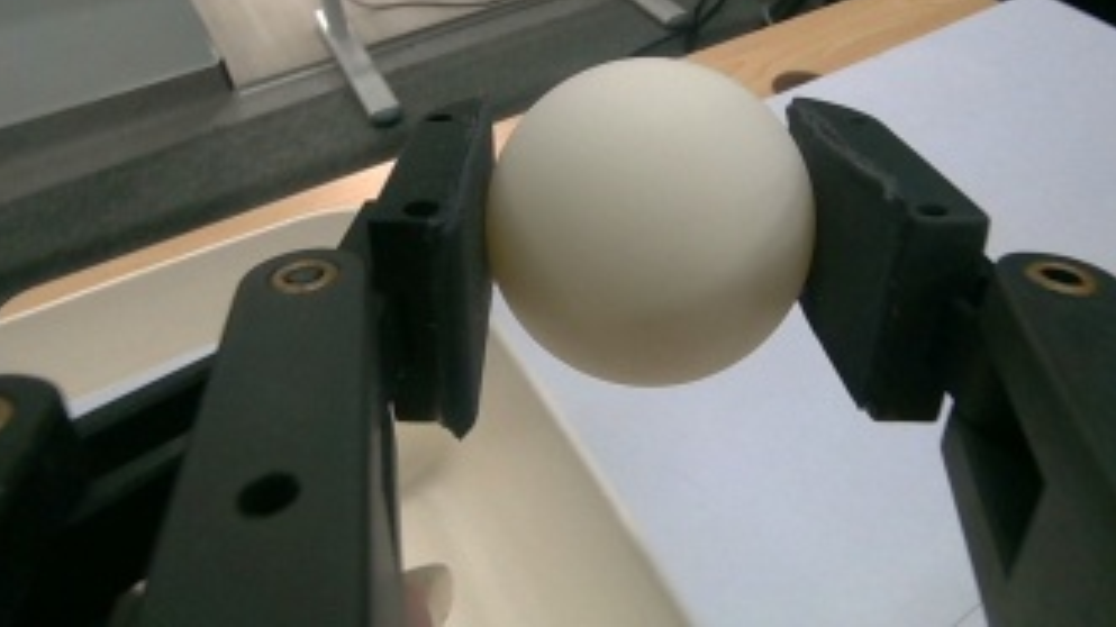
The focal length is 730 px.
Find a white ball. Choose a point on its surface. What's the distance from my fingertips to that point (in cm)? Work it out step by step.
Where the fingertips would meet: at (624, 190), depth ≈ 10.8 cm
White ball: at (649, 220), depth ≈ 9.6 cm
Ahead = object depth - fingertip depth = 9.6 - 10.8 = -1.2 cm
Right of the fingertips ≈ 0.3 cm
Down from the fingertips ≈ 0.4 cm
Straight-line distance = sqrt(ahead^2 + right^2 + down^2) = sqrt((-1.2)^2 + 0.3^2 + 0.4^2) = 1.3 cm
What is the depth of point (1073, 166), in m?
0.468
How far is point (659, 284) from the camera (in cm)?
9.6
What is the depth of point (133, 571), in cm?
6.6
